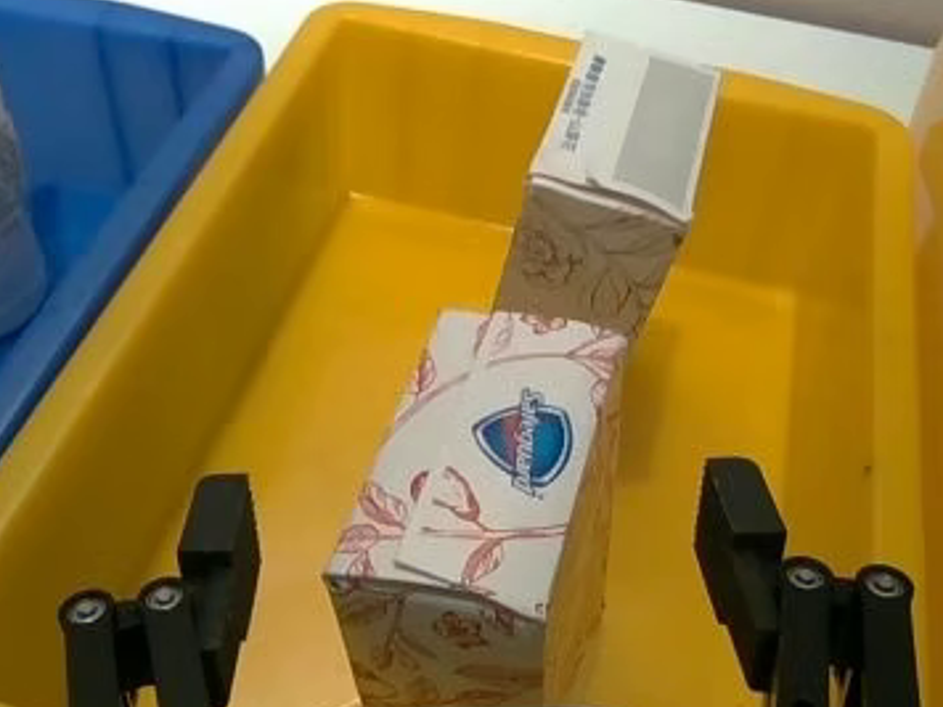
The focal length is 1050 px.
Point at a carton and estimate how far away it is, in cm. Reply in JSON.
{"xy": [615, 168], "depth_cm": 20.2}
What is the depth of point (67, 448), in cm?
20.1
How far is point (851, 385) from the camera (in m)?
0.25
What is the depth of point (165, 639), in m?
0.14
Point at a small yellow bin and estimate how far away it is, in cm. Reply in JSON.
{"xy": [345, 215], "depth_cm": 33.3}
